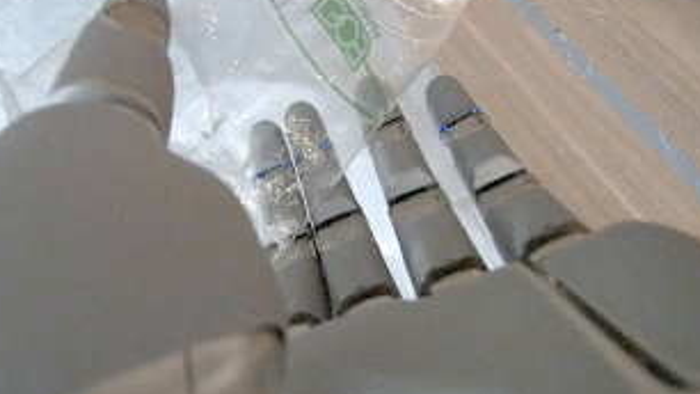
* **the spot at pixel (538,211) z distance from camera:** 11.8 centimetres
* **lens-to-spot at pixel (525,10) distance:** 31.4 centimetres
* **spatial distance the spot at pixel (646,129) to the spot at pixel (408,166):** 19.4 centimetres
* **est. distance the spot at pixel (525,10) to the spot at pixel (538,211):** 23.0 centimetres
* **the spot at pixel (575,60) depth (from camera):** 30.1 centimetres
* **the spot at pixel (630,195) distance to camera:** 35.6 centimetres
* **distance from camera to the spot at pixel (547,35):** 31.1 centimetres
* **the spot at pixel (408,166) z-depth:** 14.3 centimetres
